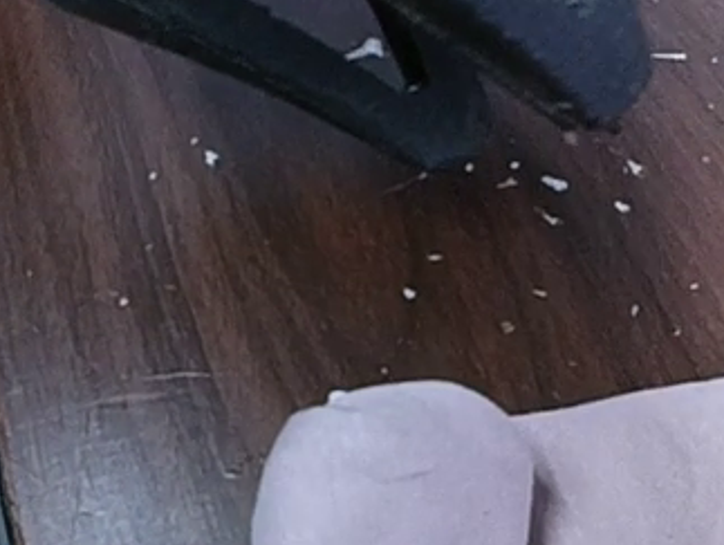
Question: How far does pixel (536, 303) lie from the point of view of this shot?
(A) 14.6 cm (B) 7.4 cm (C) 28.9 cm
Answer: (A)

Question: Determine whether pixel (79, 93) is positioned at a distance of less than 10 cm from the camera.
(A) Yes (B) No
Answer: (B)

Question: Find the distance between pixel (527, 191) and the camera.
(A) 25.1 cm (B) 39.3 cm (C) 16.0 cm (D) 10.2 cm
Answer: (C)

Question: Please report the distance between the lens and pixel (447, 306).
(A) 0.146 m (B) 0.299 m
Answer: (A)

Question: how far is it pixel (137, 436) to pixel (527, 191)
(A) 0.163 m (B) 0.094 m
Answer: (B)

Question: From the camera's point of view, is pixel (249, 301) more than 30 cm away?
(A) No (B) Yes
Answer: (A)

